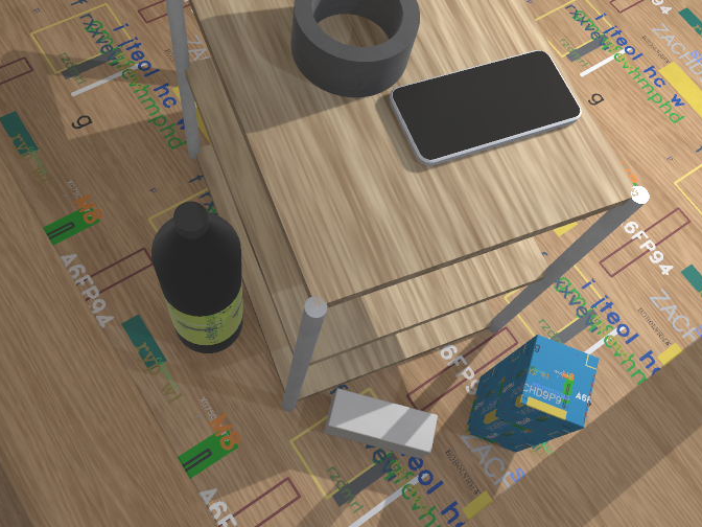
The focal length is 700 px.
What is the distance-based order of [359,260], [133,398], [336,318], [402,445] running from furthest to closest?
[133,398] > [402,445] > [336,318] > [359,260]

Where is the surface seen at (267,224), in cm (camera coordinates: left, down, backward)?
(8.9, -4.2, -74.8)

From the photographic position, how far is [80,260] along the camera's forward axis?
0.913m

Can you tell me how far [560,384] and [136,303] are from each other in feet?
1.745

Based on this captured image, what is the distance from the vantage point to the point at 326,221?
55.0 centimetres

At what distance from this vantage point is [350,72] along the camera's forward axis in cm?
56.7

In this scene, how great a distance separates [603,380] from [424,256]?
20.36 inches

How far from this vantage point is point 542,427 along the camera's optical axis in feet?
2.491

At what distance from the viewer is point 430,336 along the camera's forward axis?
92.5 centimetres

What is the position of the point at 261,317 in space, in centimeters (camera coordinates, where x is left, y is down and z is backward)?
(11.6, 7.0, -90.3)

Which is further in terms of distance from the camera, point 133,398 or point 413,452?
point 133,398

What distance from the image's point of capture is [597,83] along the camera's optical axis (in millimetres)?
1144

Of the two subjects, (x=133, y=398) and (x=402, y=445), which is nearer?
(x=402, y=445)

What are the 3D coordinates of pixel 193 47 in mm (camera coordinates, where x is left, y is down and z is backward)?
(241, -330, -1063)

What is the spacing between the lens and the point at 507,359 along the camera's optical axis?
0.827 metres

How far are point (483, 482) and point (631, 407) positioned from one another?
35.93 inches

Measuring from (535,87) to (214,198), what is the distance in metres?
0.493

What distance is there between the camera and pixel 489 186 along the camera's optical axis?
583 mm

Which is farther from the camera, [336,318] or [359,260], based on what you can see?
[336,318]

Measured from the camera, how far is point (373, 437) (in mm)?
821

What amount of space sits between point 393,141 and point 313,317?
0.558 ft

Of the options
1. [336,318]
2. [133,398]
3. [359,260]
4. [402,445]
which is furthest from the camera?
[133,398]

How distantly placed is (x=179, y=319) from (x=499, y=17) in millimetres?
461
